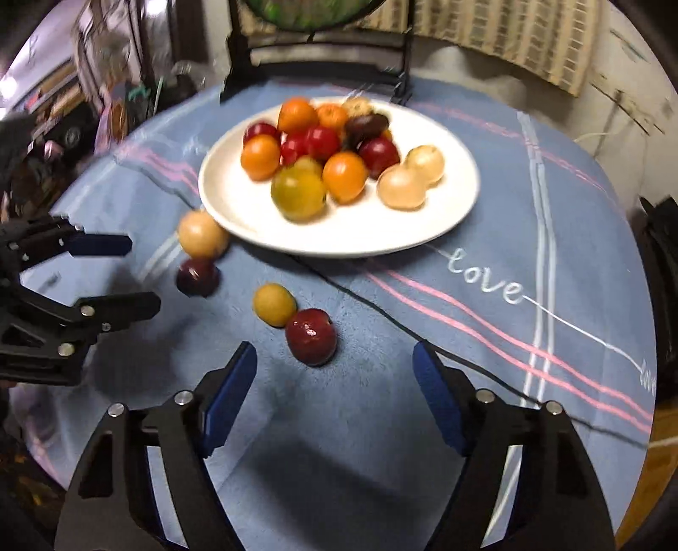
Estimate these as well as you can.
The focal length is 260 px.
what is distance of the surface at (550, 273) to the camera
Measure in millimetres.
approximately 166 millimetres
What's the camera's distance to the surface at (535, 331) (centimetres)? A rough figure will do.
approximately 14 centimetres
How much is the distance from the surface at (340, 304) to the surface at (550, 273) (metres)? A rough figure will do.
approximately 0.18 metres
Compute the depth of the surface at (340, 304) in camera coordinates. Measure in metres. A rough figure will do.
approximately 0.17 metres
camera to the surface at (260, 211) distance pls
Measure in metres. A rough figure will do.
approximately 0.21 metres
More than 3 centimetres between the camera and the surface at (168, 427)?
yes
